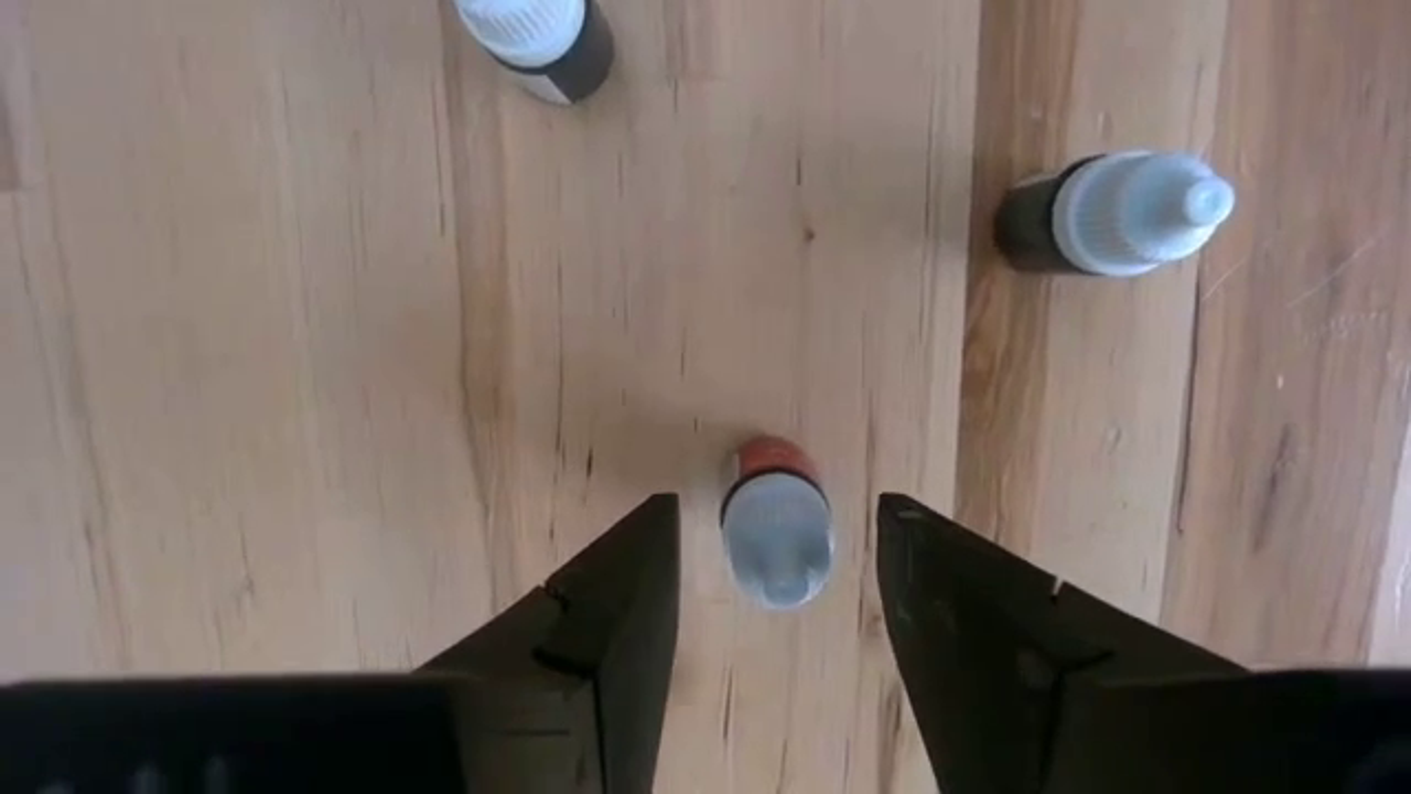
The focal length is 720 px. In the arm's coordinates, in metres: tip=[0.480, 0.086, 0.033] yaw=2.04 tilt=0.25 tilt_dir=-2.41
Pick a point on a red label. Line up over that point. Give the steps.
Red label: at (772, 457)
Spot straight below the gripper: (787, 521)
Gap right in the picture: about -0.003 m
Gap up in the picture: about 0.006 m
Picture right, in the arm's axes = (cos(yaw), sin(yaw)) = (cos(2.04), sin(2.04)) = (-0.452, 0.892)
Picture up, in the arm's axes = (-sin(yaw), cos(yaw)) = (-0.892, -0.452)
Move = gap right * picture right + gap up * picture up = -0.003 * (-0.452, 0.892) + 0.006 * (-0.892, -0.452) = (-0.004, -0.005) m
New position = tip + move = (0.480, 0.086) + (-0.004, -0.005) = (0.476, 0.081) m
Length of the move = sqrt((-0.004)^2 + (-0.005)^2) = 0.006 m
Lined up before the move (within 0.02 m)? 0.006 < 0.02, so yes
